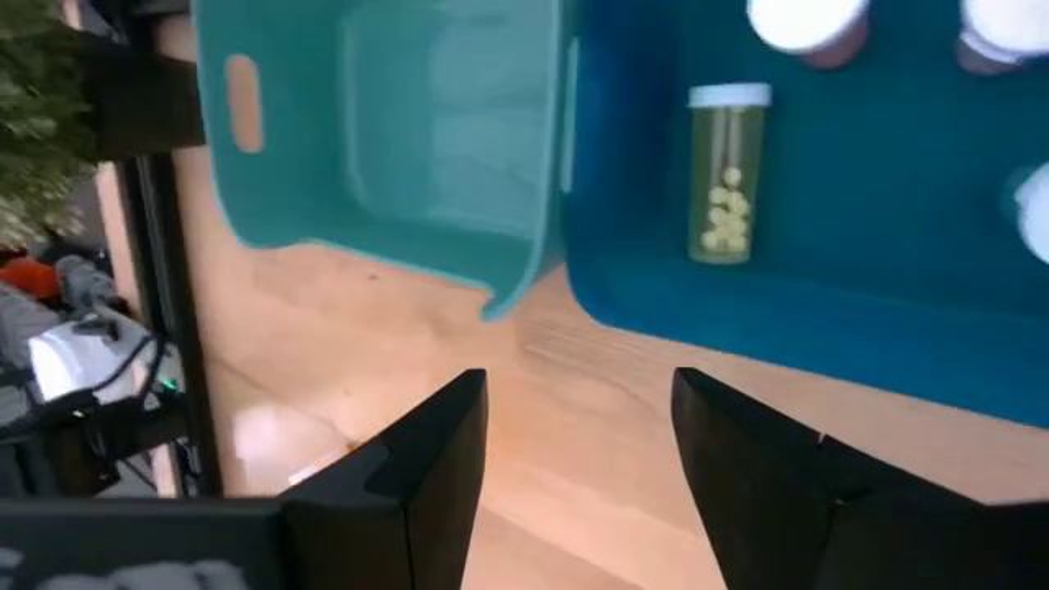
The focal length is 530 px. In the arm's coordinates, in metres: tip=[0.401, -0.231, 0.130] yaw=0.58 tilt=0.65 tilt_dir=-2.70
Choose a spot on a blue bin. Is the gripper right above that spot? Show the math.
Blue bin: pixel (887, 295)
Going straight down, the gripper lands at: (717, 295)
Gap right in the image: about 0.047 m
Gap up in the image: about -0.002 m
Image right, in the arm's axes = (cos(yaw), sin(yaw)) = (cos(0.58), sin(0.58)) = (0.836, 0.548)
Image up, in the arm's axes = (-sin(yaw), cos(yaw)) = (-0.548, 0.836)
Move = gap right * image right + gap up * image up = 0.047 * (0.836, 0.548) + (-0.002) * (-0.548, 0.836) = (0.040, 0.024) m
Target = tip + move = (0.401, -0.231) + (0.040, 0.024) = (0.441, -0.207) m
Distance to move = sqrt(0.040^2 + 0.024^2) = 0.047 m
Lined up (within 0.02 m)? 0.047 >= 0.02, so no
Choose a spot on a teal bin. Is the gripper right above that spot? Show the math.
Teal bin: pixel (405, 161)
Going straight down, the gripper lands at: (717, 295)
Gap right in the image: about -0.186 m
Gap up in the image: about 0.041 m
Image right, in the arm's axes = (cos(yaw), sin(yaw)) = (cos(0.58), sin(0.58)) = (0.836, 0.548)
Image up, in the arm's axes = (-sin(yaw), cos(yaw)) = (-0.548, 0.836)
Move = gap right * image right + gap up * image up = -0.186 * (0.836, 0.548) + 0.041 * (-0.548, 0.836) = (-0.178, -0.068) m
Target = tip + move = (0.401, -0.231) + (-0.178, -0.068) = (0.223, -0.299) m
Distance to move = sqrt((-0.178)^2 + (-0.068)^2) = 0.191 m
Lined up (within 0.02 m)? 0.191 >= 0.02, so no
